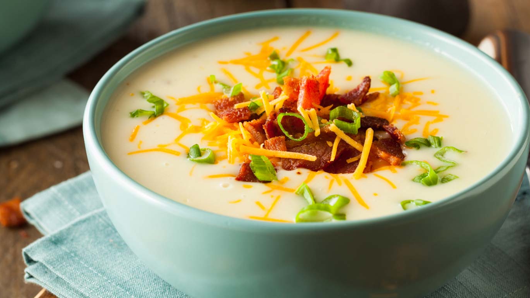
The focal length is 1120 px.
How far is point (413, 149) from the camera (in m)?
0.399
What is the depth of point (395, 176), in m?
0.385
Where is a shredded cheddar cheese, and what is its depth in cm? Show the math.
Location: (277, 153)
Opposite edges: (239, 149), (317, 158)
Size in pixels = √((317 - 239)² + (158 - 149)²) = 79 px
Actual size ≈ 2.7 cm
Distance = focal length · actual size / size in pixels = 1120 · 2.7 / 79 = 38.3 cm
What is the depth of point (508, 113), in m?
0.417
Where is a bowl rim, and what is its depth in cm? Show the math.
Location: (291, 228)
Opposite edges: (86, 146), (529, 123)
Size in pixels = √((529 - 86)² + (146 - 123)²) = 444 px
Actual size ≈ 14.8 cm
Distance = focal length · actual size / size in pixels = 1120 · 14.8 / 444 = 37.3 cm
